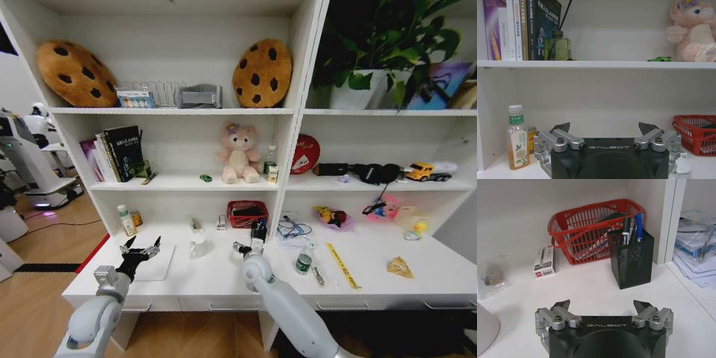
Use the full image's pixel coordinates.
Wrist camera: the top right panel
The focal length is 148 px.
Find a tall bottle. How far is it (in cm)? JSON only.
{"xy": [517, 137], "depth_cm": 46.3}
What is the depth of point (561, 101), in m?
0.684
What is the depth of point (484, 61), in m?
0.443
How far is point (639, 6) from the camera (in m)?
0.640
